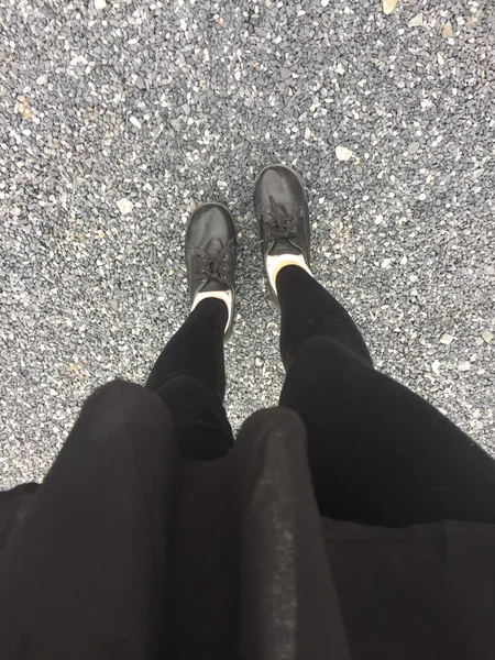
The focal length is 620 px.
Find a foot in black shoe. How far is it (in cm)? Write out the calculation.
Pixel: (282, 221)
Endpoints: (277, 303), (278, 165)
Span in pixels = sqrt((278 - 277)^2 + (303 - 165)^2) = 138 px
Physical span ≈ 24.0 cm
Depth = focal length * physical span / span in pixels = 620 * 24.0 / 138 = 107.8 cm
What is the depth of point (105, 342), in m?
1.145
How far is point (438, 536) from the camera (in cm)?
67.4
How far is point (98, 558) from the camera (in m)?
0.567
